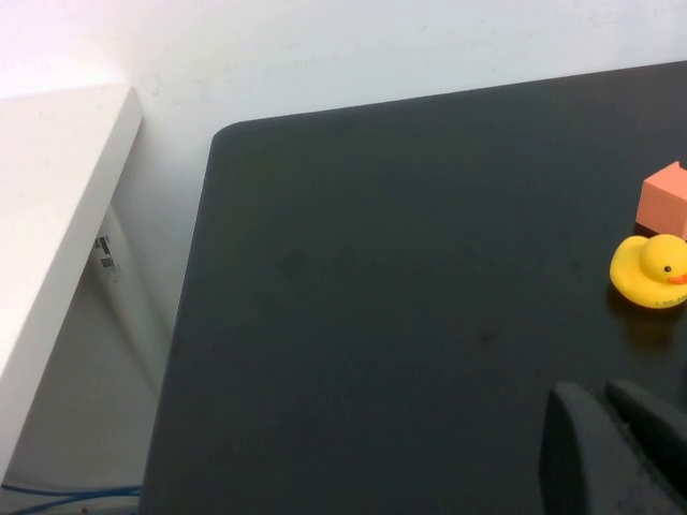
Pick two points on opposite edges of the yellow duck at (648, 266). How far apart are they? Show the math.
Actual size ~ 4.5 cm
Endpoints: (648, 238), (648, 307)
Size in the image = 307 - 238 = 69 px
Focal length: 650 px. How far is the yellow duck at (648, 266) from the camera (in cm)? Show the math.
Distance from the camera = focal length * actual size / size in the image = 650 * 4.5 / 69 = 42.4 cm
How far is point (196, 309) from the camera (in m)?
0.478
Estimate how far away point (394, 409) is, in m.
0.389
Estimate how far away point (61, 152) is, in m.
0.583
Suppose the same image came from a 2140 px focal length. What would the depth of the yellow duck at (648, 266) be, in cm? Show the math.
Distance from the camera = focal length * actual size / size in the image = 2140 * 4.5 / 69 = 139.6 cm
